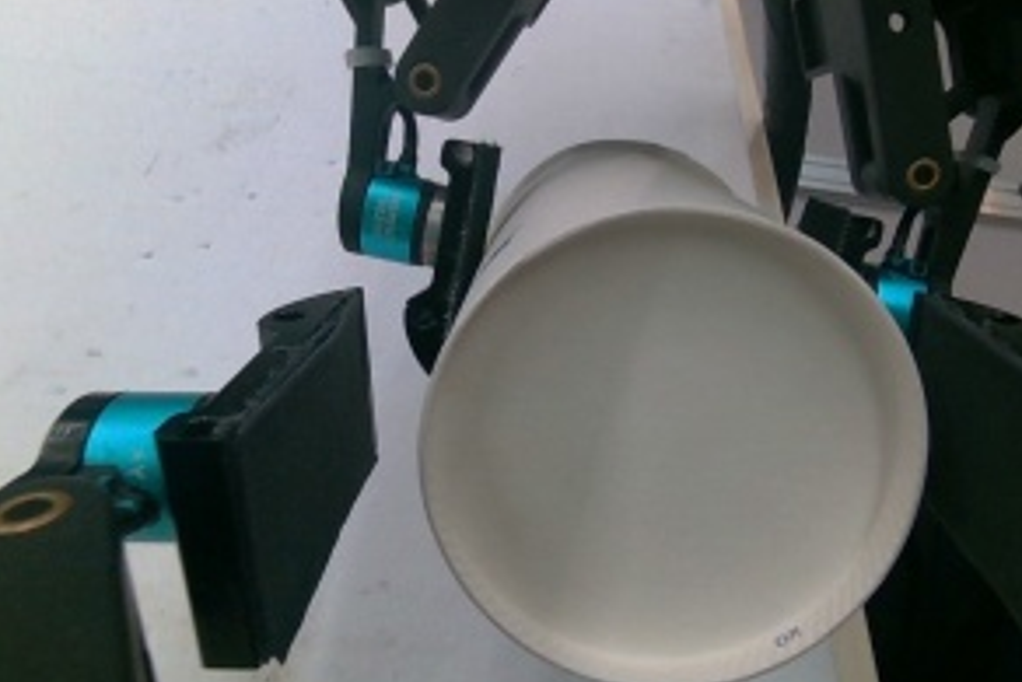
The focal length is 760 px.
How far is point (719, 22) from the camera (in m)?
0.383
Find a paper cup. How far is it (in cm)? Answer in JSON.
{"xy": [673, 442], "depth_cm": 7.4}
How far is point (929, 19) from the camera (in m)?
0.113
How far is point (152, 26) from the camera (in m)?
0.349
